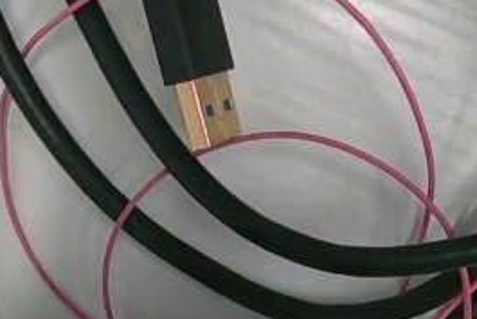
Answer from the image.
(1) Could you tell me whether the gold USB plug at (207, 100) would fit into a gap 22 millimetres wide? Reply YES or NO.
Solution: YES.
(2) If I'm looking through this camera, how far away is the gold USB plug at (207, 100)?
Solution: Approximately 0.132 metres.
